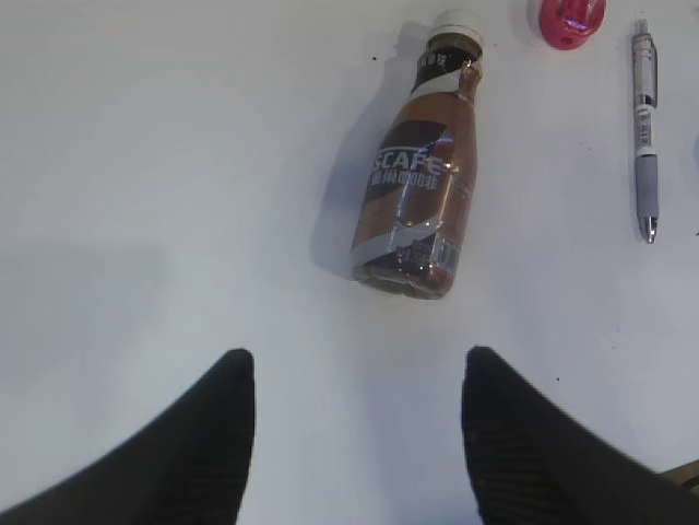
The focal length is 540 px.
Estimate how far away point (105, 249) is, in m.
0.31
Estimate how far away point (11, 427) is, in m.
0.29
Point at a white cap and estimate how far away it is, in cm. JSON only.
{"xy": [464, 22], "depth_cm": 30.8}
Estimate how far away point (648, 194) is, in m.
0.34
